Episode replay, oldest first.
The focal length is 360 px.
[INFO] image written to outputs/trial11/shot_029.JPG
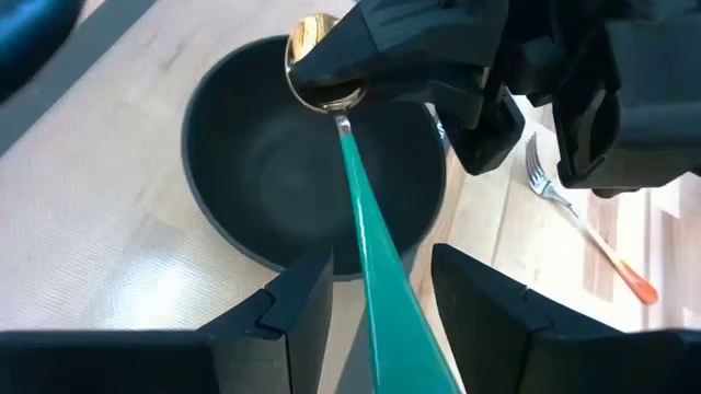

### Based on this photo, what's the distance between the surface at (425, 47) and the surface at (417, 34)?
approx. 7 mm

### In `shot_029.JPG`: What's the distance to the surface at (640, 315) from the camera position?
approx. 336 mm

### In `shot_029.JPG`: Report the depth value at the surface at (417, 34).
approx. 126 mm

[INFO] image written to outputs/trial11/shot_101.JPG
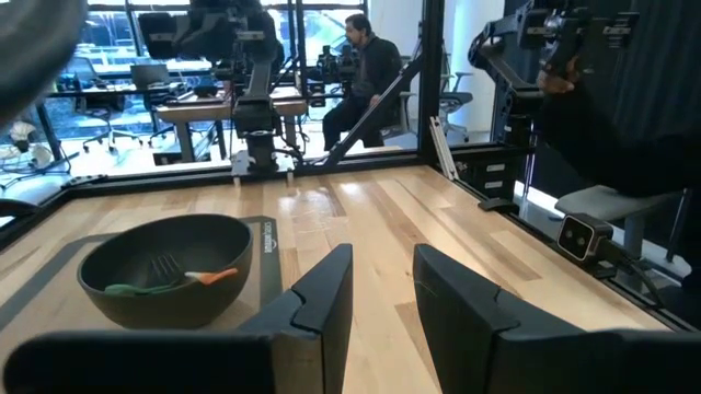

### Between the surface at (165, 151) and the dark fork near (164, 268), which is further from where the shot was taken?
the surface at (165, 151)

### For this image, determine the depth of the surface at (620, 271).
approx. 404 mm

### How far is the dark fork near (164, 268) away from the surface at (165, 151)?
approx. 2402 mm

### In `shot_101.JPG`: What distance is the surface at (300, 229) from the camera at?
approx. 538 mm

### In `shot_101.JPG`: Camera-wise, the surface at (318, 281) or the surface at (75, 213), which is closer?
the surface at (318, 281)

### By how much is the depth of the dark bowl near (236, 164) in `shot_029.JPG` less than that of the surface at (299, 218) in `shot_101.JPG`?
343 mm

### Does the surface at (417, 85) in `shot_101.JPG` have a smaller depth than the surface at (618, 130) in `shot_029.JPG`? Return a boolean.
false

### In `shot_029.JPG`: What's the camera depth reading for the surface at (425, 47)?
approx. 131 mm

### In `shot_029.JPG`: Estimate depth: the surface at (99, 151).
approx. 232 mm

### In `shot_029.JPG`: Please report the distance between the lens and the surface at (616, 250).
approx. 355 mm

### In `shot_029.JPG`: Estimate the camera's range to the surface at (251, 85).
approx. 219 mm

